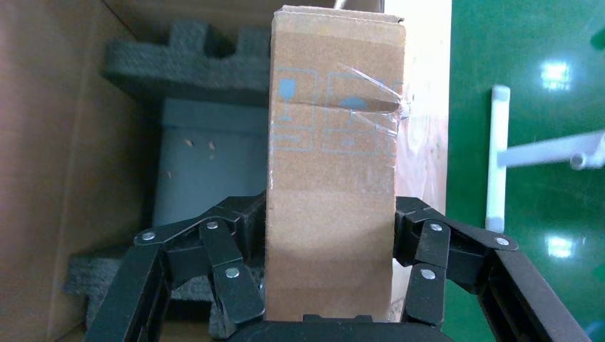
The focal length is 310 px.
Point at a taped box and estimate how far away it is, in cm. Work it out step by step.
Location: (337, 48)
Endpoints: (269, 162), (394, 166)
Span in pixels = √((394 - 269)² + (166 - 162)²) = 125 px
Actual span ≈ 4.9 cm
Distance from the camera = focal length × actual span / span in pixels = 310 × 4.9 / 125 = 12.2 cm
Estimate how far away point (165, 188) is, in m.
0.451
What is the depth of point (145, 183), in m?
0.464
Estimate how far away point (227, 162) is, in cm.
45.4
